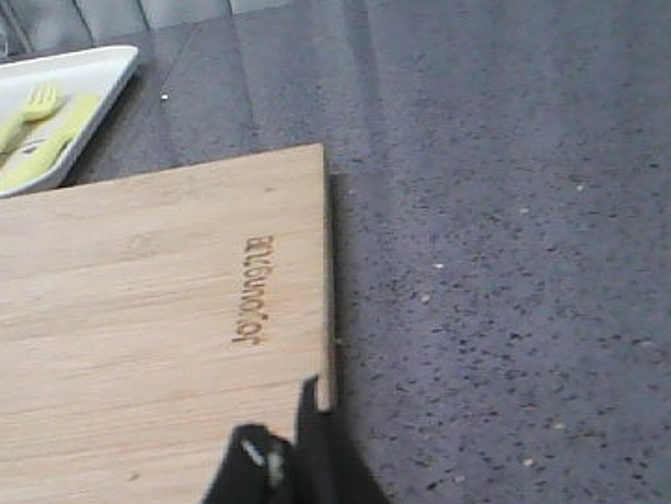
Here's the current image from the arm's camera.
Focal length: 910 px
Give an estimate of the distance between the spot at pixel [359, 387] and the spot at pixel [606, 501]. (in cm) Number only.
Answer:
7.7
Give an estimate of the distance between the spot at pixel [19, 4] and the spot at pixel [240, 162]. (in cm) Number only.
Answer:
43.0
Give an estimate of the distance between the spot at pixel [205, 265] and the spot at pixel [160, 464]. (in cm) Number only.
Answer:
10.3
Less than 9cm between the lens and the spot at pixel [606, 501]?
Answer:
No
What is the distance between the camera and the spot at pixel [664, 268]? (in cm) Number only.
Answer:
29.7
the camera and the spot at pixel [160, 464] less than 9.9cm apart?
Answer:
No
